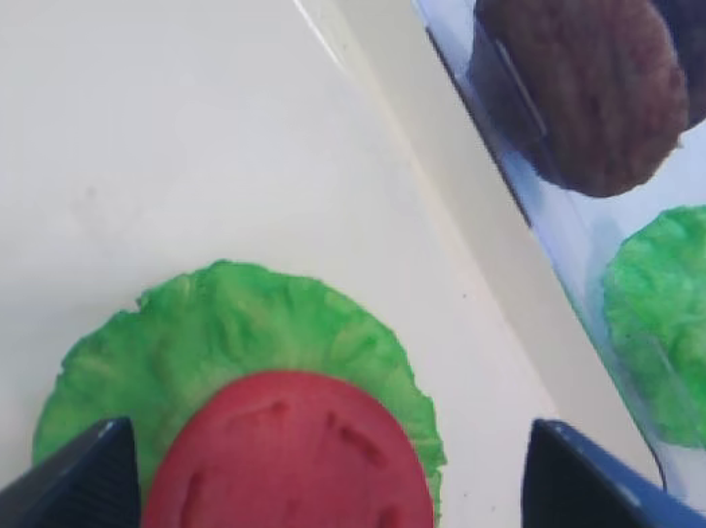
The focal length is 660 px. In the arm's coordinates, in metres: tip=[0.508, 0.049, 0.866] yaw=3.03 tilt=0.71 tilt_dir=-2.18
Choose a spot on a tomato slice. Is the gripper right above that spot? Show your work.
Tomato slice: pixel (289, 520)
Going straight down, the gripper lands at: (249, 445)
Offset right in the picture ~ 0.010 m
Offset up in the picture ~ -0.018 m
Picture right, in the arm's axes = (cos(yaw), sin(yaw)) = (cos(3.03), sin(3.03)) = (-0.994, 0.111)
Picture up, in the arm's axes = (-sin(yaw), cos(yaw)) = (-0.111, -0.994)
Move = offset right * picture right + offset up * picture up = 0.010 * (-0.994, 0.111) + (-0.018) * (-0.111, -0.994) = (-0.008, 0.019) m
Goal = tip + move = (0.508, 0.049) + (-0.008, 0.019) = (0.500, 0.068) m
Distance to move = sqrt((-0.008)**2 + 0.019**2) = 0.021 m
Lined up (within 0.02 m)? 0.021 >= 0.02, so no
